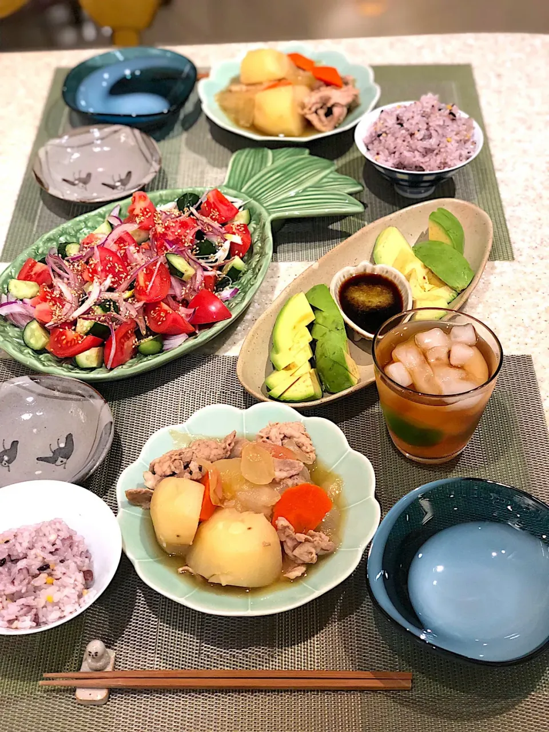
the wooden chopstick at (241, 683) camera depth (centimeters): 53.9
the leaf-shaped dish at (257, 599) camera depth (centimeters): 54.9
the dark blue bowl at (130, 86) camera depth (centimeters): 92.5
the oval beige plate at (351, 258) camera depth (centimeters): 73.2
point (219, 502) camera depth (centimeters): 56.7
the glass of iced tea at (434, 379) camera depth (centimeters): 58.1
